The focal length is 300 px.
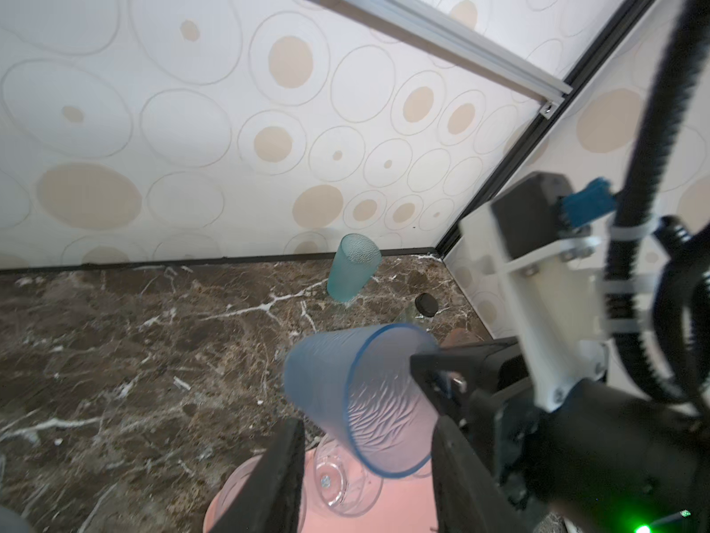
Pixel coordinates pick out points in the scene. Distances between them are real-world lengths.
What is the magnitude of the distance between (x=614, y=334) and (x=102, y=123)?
19.83 inches

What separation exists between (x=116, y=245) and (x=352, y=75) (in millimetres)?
434

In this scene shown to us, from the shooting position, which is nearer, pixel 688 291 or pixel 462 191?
pixel 688 291

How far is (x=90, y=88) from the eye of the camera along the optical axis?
0.334 metres

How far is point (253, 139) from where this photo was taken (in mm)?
446

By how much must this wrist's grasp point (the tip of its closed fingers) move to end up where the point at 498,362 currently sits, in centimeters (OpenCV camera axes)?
(6.8, -0.7, 5.0)

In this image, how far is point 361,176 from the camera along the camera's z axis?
579 millimetres

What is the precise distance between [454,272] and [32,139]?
2.803 feet

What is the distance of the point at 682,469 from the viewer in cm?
9.1

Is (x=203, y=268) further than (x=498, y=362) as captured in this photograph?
Yes

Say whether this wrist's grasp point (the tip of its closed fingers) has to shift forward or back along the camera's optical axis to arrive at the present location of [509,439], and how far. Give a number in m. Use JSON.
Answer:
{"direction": "forward", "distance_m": 0.024}

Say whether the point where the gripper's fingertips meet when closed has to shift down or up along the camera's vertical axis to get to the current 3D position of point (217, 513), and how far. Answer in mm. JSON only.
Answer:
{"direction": "down", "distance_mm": 189}

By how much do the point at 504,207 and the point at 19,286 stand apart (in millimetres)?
578

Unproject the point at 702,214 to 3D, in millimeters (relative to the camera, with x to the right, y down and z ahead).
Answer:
(551, -77, 450)

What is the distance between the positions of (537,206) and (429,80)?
1.444ft

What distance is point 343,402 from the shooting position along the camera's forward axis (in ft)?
0.563

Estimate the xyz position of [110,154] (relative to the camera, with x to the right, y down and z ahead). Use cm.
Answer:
(-30.7, -13.2, 38.9)

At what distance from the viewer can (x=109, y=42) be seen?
31.4cm

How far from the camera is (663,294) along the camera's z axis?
10.4 centimetres

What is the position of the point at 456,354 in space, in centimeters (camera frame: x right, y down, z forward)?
(5.9, 4.8, 17.0)

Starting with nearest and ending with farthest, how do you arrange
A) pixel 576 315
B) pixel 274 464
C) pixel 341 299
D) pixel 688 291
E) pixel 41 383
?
pixel 274 464 < pixel 688 291 < pixel 576 315 < pixel 41 383 < pixel 341 299

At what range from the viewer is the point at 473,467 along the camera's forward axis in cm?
7.1

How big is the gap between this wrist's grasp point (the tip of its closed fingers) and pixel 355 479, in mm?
383

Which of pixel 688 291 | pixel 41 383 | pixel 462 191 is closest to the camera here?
pixel 688 291

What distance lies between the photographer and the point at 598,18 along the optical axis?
1.683 feet

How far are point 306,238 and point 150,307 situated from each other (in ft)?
0.983
